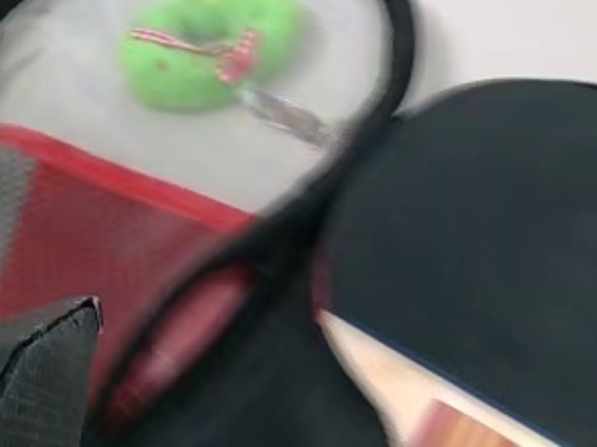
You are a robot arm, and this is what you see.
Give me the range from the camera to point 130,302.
Maybe 0.256 m.
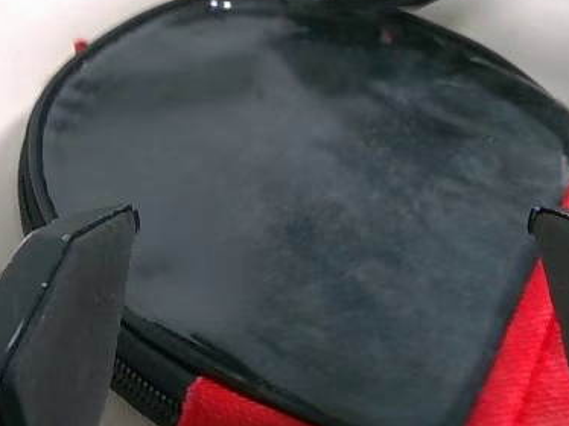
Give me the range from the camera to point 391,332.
Maybe 0.147 m.
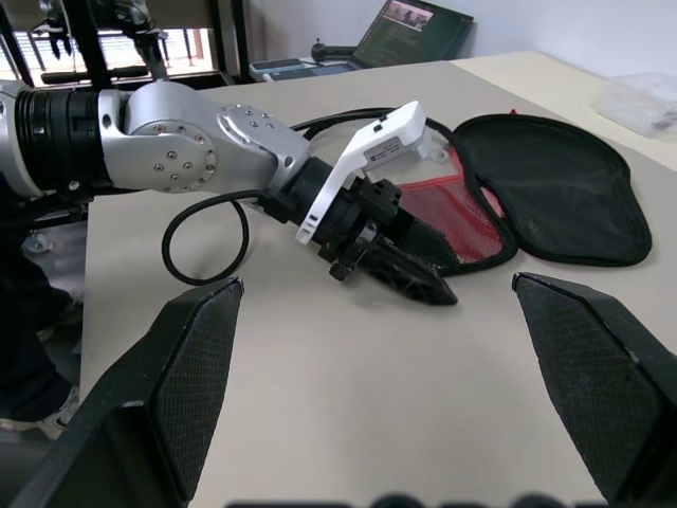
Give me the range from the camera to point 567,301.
Maybe 0.082 m.
